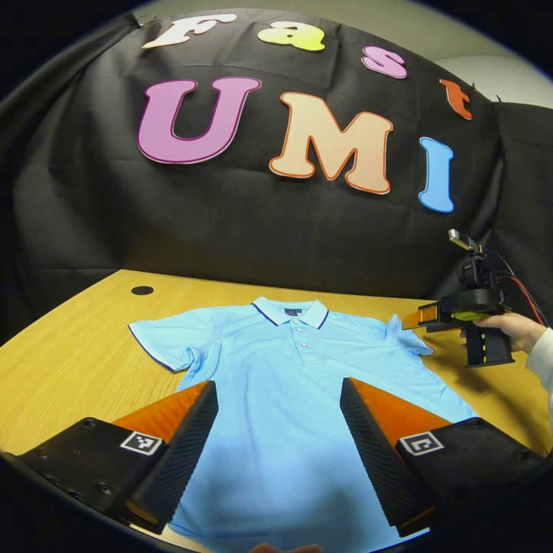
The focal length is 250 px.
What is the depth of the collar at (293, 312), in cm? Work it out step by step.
Real size: about 13.8 cm
Edge pixels: (260, 311), (327, 315)
Size in the image = sqrt((327 - 260)^2 + (315 - 311)^2) = 67 px
Distance from the camera = focal length * real size / size in the image = 250 * 13.8 / 67 = 51.5 cm
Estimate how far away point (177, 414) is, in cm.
9.8
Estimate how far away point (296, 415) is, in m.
0.226
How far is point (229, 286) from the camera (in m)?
0.600
